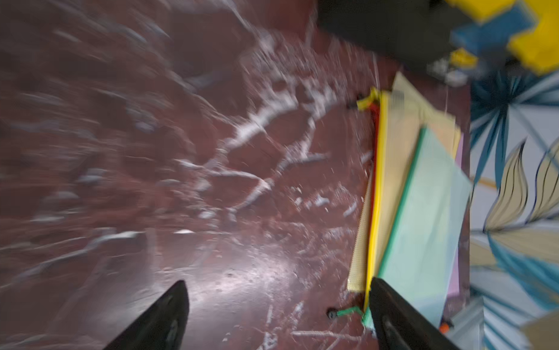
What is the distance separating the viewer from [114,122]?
0.611 feet

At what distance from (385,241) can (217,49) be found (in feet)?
1.242

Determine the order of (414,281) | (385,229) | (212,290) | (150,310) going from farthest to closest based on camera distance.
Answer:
(414,281) > (385,229) > (212,290) > (150,310)

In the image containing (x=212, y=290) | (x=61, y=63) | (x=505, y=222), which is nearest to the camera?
(x=61, y=63)

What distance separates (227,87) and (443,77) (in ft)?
1.330

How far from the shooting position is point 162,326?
74 millimetres

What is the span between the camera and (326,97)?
29.4 cm

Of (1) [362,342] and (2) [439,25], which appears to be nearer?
(2) [439,25]

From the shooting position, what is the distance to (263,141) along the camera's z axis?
0.827ft

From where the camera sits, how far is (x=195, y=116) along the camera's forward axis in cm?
21.7

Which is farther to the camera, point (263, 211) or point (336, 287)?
point (336, 287)

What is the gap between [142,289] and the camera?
7.83 inches

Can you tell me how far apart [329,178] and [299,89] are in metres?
0.126

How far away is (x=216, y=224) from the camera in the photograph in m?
0.229

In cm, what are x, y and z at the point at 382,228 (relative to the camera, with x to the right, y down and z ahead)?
(18.0, 8.7, 35.2)

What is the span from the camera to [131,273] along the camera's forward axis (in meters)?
0.195

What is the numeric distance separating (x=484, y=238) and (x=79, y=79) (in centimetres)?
83.0

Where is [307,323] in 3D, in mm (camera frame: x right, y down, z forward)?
(40, 198, 289)

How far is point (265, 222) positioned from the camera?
0.839ft

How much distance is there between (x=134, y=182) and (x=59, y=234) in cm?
6.7

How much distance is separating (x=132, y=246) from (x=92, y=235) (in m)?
0.033

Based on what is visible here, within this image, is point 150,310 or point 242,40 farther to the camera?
point 242,40

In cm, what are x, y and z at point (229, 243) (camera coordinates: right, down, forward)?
(-5.9, 7.4, 23.6)
